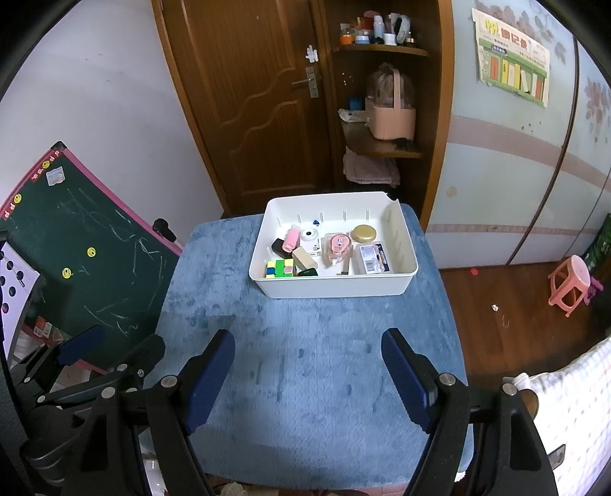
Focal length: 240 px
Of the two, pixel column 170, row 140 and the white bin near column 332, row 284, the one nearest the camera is the white bin near column 332, row 284.
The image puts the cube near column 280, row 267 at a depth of 0.469 m.
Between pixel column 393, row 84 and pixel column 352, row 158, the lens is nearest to pixel column 393, row 84.
